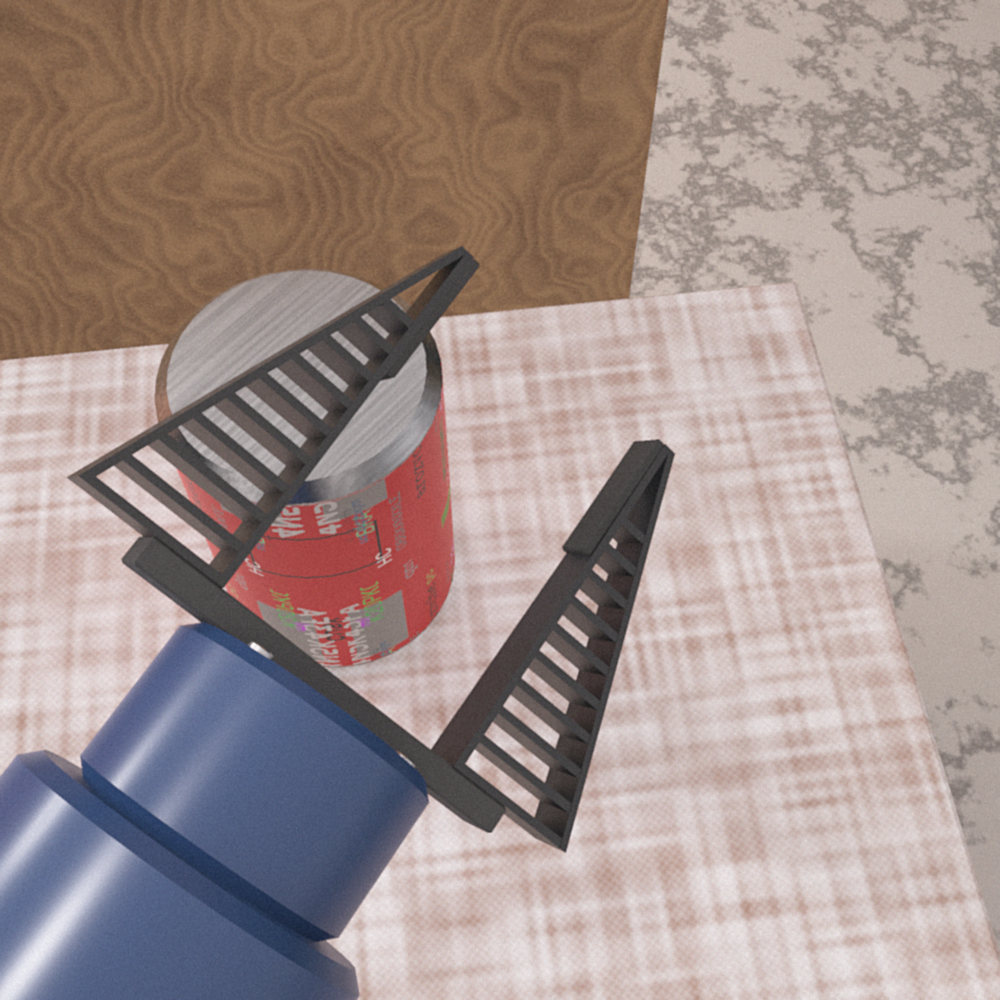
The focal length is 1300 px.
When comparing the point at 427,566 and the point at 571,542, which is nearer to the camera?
the point at 571,542

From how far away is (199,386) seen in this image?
329 millimetres

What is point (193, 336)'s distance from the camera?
13.28 inches

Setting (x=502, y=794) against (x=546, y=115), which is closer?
(x=502, y=794)

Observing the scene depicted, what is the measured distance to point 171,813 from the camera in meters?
0.206

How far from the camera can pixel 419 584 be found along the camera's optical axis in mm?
383

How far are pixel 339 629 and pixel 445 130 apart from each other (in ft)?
1.461

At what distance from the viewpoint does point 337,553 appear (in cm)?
34.1

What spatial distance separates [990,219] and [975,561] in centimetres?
39.9

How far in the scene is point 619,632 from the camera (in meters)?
0.264

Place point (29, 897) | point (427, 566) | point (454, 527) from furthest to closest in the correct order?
point (454, 527), point (427, 566), point (29, 897)

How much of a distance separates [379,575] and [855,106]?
120.3 cm

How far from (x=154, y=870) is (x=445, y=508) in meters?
0.192

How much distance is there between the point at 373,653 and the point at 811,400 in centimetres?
18.0

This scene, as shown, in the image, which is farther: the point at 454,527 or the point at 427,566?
the point at 454,527

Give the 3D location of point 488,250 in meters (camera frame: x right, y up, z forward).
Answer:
(-0.007, 0.162, 0.843)

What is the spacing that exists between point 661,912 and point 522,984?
0.044 m

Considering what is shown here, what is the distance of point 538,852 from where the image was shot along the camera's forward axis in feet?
1.248

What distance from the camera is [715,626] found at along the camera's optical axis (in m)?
0.416

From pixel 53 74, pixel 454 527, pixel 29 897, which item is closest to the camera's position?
pixel 29 897

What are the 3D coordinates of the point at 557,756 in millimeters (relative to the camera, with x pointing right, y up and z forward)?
(11, -51, 257)

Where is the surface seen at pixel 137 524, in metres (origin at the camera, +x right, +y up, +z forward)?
(-0.062, -0.004, 0.223)

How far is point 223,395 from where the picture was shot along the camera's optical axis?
0.227 meters
